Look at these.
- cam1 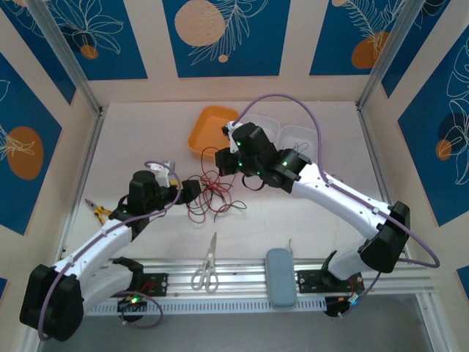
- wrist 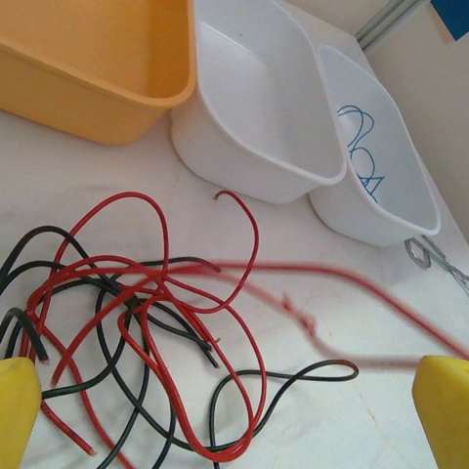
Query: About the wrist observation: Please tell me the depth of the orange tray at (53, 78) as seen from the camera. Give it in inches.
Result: 8.3 in.
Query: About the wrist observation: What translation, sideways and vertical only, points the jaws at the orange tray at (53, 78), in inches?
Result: The move is 3.7 in left and 2.3 in up.
